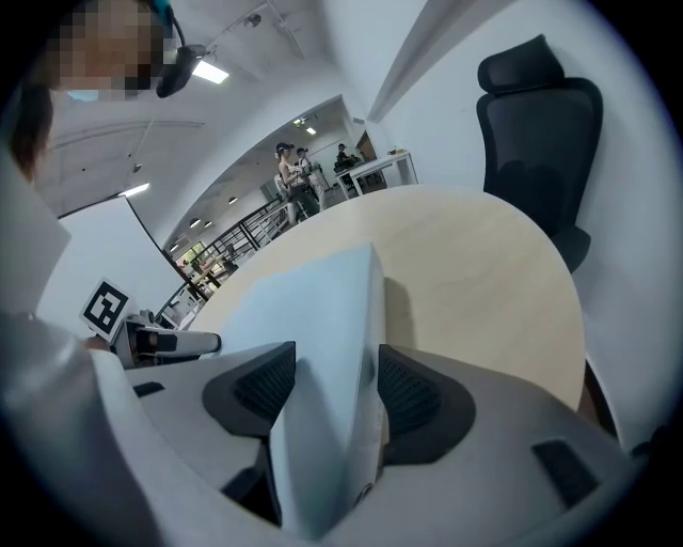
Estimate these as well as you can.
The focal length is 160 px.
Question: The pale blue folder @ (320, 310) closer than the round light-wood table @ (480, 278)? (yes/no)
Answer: yes

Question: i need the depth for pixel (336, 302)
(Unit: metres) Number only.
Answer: 0.125

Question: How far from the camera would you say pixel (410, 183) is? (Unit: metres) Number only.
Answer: 2.024

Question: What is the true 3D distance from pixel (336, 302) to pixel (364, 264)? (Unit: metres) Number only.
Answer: 0.042

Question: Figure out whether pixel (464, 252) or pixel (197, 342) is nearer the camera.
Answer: pixel (197, 342)

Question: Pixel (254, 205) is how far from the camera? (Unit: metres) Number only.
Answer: 4.224

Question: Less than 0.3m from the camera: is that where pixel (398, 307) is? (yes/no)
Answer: yes

